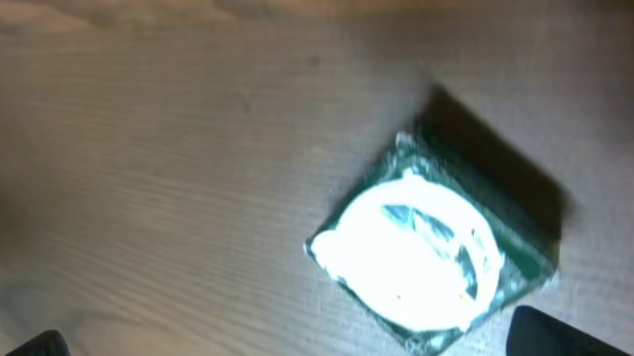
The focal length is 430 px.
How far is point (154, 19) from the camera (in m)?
0.198
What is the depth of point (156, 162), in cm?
22.6
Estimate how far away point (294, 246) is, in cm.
19.9
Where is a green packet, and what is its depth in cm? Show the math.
Position in the image: (429, 246)
Endpoints: (358, 181), (497, 310)
Span in pixels = √((497 − 358)² + (310 − 181)²) = 190 px
Physical span ≈ 6.0 cm
Depth = focal length × physical span ÷ span in pixels = 430 × 6.0 ÷ 190 = 13.6 cm
